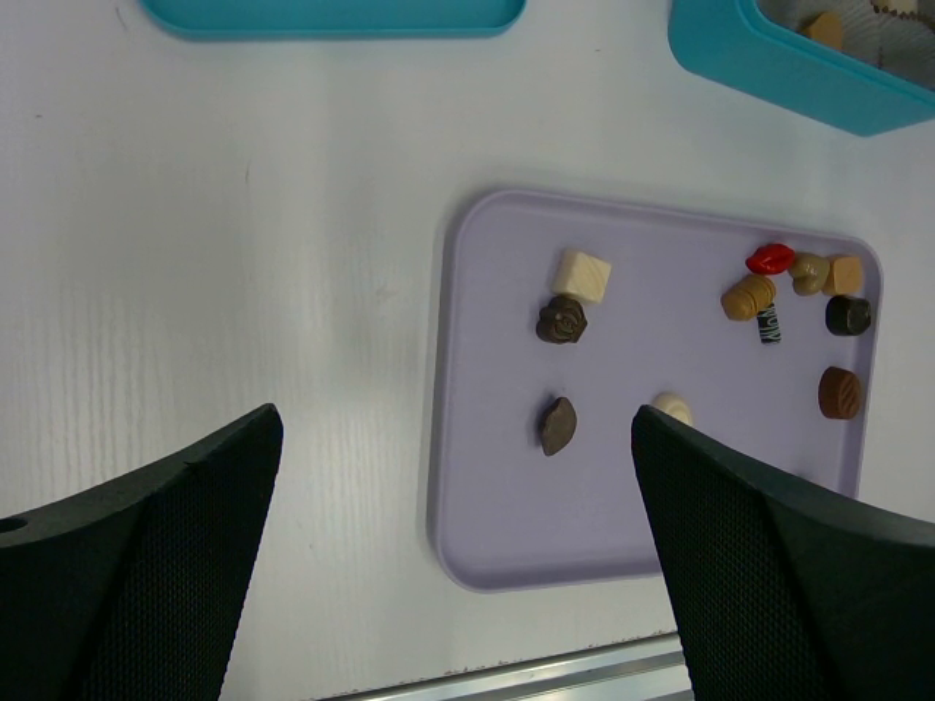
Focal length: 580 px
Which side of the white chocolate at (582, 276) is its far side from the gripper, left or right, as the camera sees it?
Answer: right
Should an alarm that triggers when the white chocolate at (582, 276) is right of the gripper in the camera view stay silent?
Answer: no
